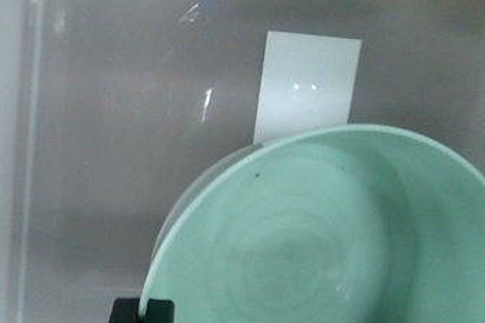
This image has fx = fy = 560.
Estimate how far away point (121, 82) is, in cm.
21.9
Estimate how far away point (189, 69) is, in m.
0.217
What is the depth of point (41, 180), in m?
0.231
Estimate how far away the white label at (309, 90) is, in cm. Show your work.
Real size ~ 3.6 cm
Edge pixels: (260, 85), (352, 96)
Apparent size = sqrt((352 - 260)**2 + (96 - 85)**2) = 93 px
Distance from the camera = focal length * real size / apparent size = 560 * 3.6 / 93 = 21.7 cm
